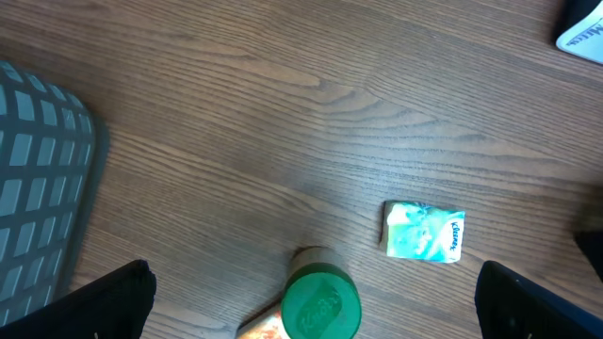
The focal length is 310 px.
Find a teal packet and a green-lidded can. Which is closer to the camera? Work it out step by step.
Teal packet: pixel (424, 227), depth ≈ 29.4 cm
Green-lidded can: pixel (321, 309), depth ≈ 23.9 cm
Depths: 23.9 < 29.4
Closer: green-lidded can
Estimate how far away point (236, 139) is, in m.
0.33
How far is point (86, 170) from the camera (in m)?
0.29
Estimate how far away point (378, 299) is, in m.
0.32
